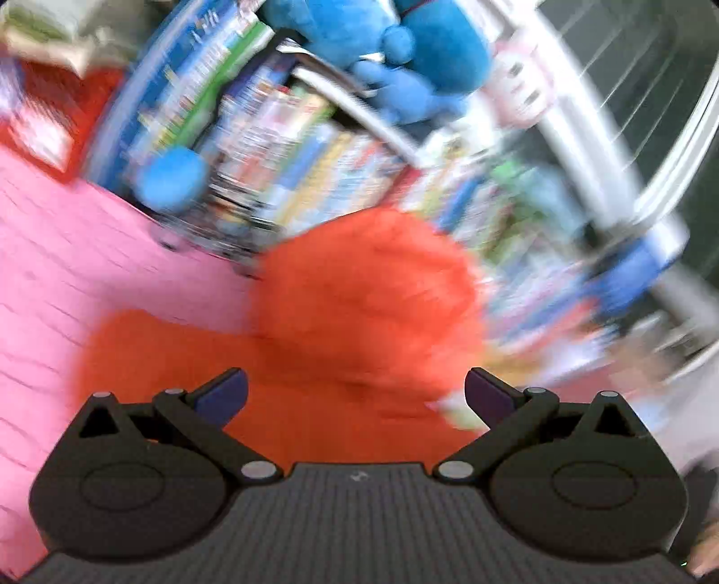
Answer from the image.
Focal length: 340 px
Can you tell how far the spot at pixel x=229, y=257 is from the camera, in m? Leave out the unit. 0.359
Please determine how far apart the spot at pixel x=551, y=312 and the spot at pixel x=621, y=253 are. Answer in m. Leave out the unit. 0.206
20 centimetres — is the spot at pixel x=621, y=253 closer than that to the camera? no
